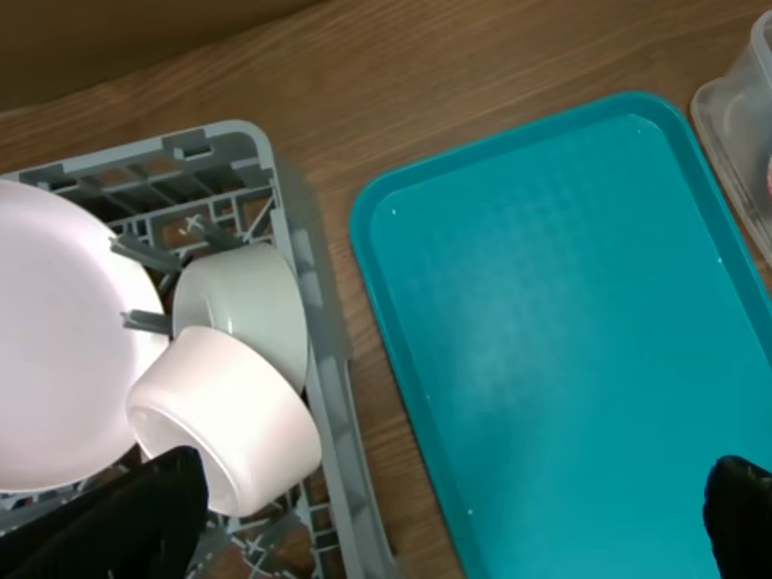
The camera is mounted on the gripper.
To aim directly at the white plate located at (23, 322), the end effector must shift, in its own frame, down.
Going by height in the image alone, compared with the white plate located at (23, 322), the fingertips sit lower.
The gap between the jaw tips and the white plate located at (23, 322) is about 35 centimetres.
